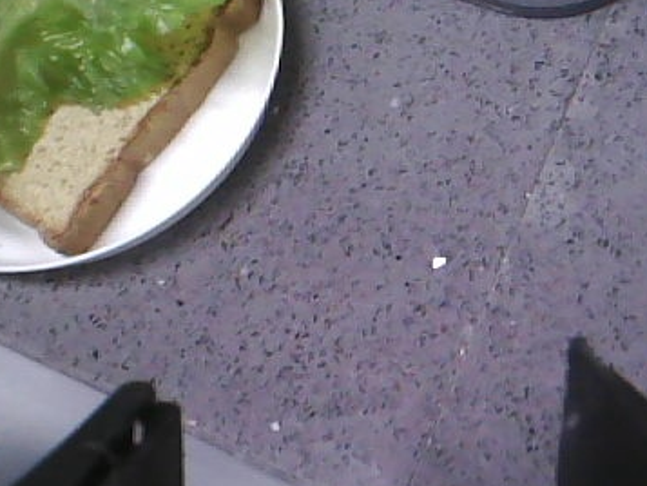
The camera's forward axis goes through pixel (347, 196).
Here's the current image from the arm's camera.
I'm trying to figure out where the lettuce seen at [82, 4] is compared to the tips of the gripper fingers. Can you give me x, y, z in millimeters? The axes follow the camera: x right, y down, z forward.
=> (-99, -101, 208)
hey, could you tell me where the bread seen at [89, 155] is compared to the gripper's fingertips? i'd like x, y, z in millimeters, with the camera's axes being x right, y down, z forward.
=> (-99, -47, 216)
